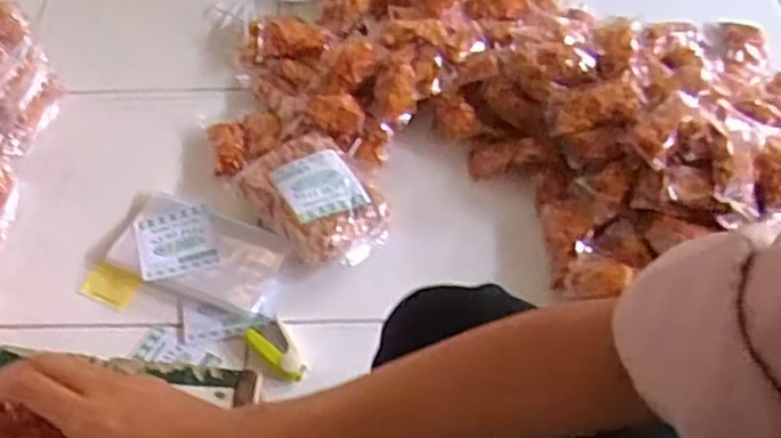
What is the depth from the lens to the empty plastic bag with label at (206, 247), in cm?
94.5
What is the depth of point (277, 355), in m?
0.843
